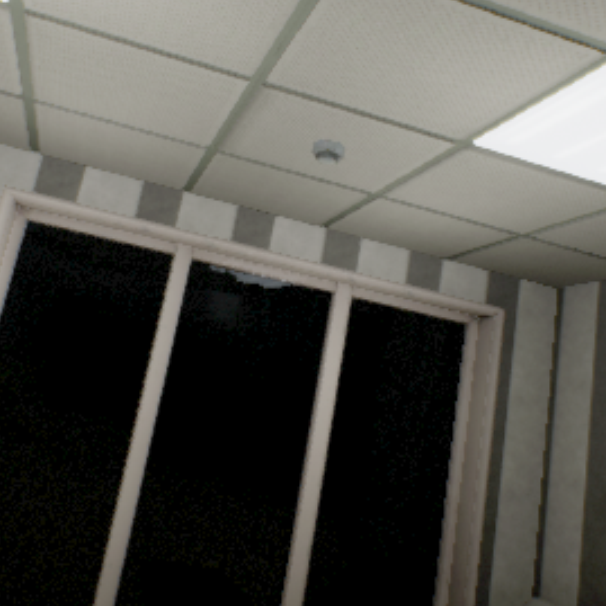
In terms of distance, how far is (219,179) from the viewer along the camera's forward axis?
443cm

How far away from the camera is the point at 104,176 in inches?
186

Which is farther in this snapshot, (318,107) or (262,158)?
(262,158)

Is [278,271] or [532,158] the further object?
[278,271]

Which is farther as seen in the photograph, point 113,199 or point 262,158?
point 113,199

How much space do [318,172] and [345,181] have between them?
18cm

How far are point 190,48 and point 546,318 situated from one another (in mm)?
3875

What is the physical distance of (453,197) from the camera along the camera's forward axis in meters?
4.01

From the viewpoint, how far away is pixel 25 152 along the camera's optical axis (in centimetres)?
457

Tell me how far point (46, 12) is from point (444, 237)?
299cm

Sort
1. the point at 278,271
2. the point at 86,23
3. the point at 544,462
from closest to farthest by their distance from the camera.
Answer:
1. the point at 86,23
2. the point at 278,271
3. the point at 544,462

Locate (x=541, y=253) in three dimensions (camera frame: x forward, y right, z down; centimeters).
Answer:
(481, 158, -36)

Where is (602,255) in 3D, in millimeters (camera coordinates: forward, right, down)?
(4625, 1898, -334)

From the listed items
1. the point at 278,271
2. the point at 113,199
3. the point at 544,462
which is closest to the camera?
the point at 113,199

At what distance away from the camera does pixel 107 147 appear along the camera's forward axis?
4.20m

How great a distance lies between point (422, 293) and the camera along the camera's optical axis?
17.5ft

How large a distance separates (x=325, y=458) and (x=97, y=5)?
3490 millimetres

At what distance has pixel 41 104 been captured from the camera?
3.70 m

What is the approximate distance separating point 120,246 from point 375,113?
2.42 m

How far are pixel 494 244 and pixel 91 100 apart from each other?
2770 millimetres

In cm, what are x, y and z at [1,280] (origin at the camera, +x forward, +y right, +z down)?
(460, -195, -17)

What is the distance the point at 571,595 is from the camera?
5039 millimetres

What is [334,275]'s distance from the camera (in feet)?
16.8
